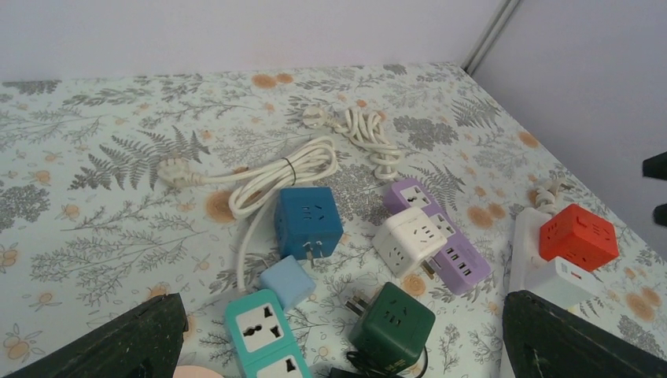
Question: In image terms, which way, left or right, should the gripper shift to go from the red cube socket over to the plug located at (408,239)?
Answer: Left.

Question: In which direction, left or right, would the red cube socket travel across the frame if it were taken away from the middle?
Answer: Right.

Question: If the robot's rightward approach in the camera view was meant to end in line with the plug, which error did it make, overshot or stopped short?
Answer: Stopped short.

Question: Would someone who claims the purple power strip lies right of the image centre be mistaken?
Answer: No.

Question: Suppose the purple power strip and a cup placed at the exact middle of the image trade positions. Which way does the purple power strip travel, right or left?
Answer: Left.

